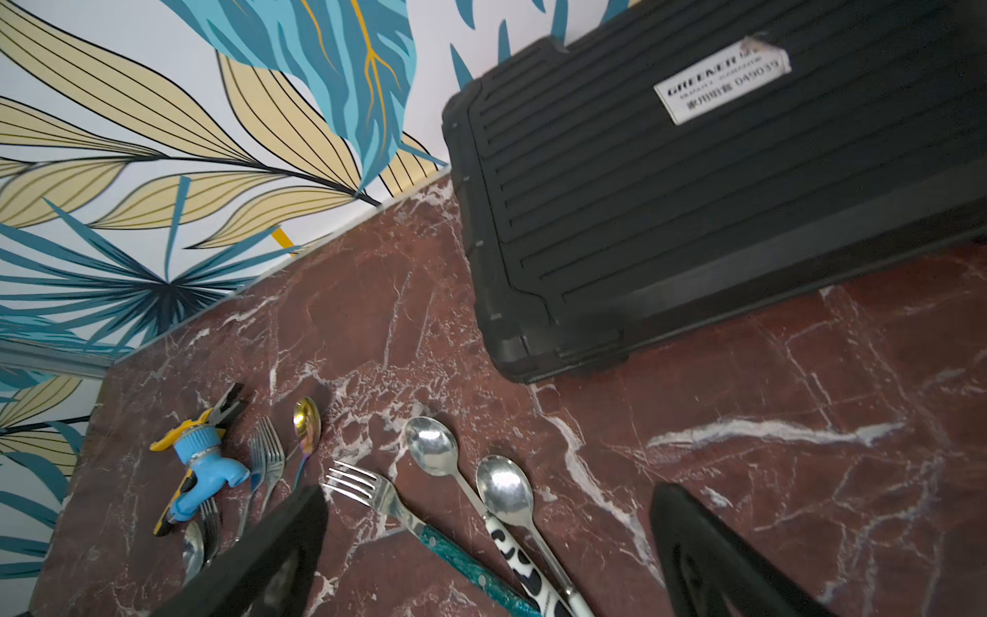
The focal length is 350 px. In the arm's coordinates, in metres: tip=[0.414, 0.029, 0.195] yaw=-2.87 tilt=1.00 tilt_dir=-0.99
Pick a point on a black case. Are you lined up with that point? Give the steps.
Black case: pixel (639, 228)
Going straight down, the gripper lands at: (597, 494)
Offset right in the picture ≈ 0.056 m
Offset up in the picture ≈ 0.138 m
Picture right, in the arm's axes = (cos(yaw), sin(yaw)) = (cos(-2.87), sin(-2.87)) = (-0.963, -0.268)
Picture up, in the arm's axes = (-sin(yaw), cos(yaw)) = (0.268, -0.963)
Move = offset right * picture right + offset up * picture up = 0.056 * (-0.963, -0.268) + 0.138 * (0.268, -0.963) = (-0.017, -0.148) m
Goal = tip + move = (0.414, 0.029) + (-0.017, -0.148) = (0.397, -0.119) m
Distance to move = sqrt((-0.017)^2 + (-0.148)^2) = 0.149 m
Lined up (within 0.02 m)? 0.149 >= 0.02, so no
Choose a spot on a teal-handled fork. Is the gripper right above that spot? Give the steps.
Teal-handled fork: pixel (351, 481)
Going straight down, the gripper lands at: (597, 494)
Offset right in the picture ≈ -0.228 m
Offset up in the picture ≈ 0.008 m
Picture right, in the arm's axes = (cos(yaw), sin(yaw)) = (cos(-2.87), sin(-2.87)) = (-0.963, -0.268)
Picture up, in the arm's axes = (-sin(yaw), cos(yaw)) = (0.268, -0.963)
Move = offset right * picture right + offset up * picture up = -0.228 * (-0.963, -0.268) + 0.008 * (0.268, -0.963) = (0.222, 0.053) m
Goal = tip + move = (0.414, 0.029) + (0.222, 0.053) = (0.636, 0.082) m
Distance to move = sqrt(0.222^2 + 0.053^2) = 0.228 m
Lined up (within 0.02 m)? 0.228 >= 0.02, so no
